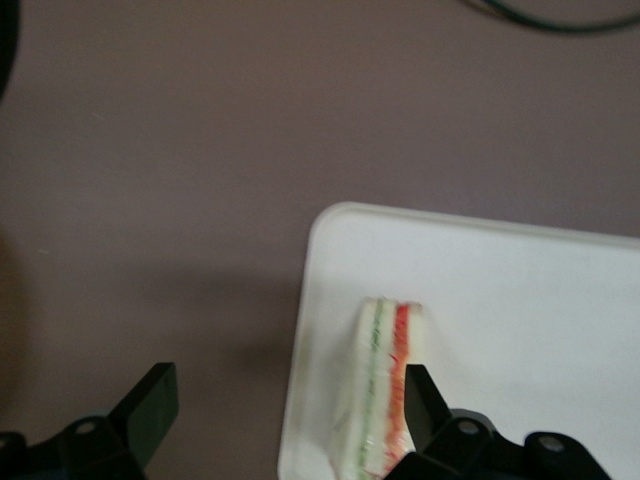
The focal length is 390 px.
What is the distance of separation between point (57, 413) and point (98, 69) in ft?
1.089

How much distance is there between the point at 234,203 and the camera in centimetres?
35.3

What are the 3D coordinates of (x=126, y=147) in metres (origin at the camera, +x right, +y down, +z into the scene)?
(-0.186, -0.093, 0.366)

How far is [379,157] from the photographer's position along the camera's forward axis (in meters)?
0.340

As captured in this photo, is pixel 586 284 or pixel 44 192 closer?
pixel 586 284

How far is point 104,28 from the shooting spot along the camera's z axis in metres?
0.372

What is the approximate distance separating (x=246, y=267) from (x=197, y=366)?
0.333ft

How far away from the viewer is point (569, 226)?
322 mm

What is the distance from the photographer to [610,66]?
32.2cm

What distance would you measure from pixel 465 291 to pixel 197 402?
259 millimetres

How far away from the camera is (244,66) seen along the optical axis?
1.168 feet

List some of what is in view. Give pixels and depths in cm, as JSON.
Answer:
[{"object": "sandwich", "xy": [385, 384], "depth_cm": 27.5}, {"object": "cream tray", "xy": [520, 301], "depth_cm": 32.3}]

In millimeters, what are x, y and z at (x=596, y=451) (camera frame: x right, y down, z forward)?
(223, 168, 315)

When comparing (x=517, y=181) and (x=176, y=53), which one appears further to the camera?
(x=176, y=53)

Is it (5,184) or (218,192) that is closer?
(218,192)

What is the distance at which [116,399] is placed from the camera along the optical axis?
1.185 ft

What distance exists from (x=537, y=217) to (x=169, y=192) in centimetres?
32.6

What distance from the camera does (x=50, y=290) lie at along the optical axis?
371 millimetres
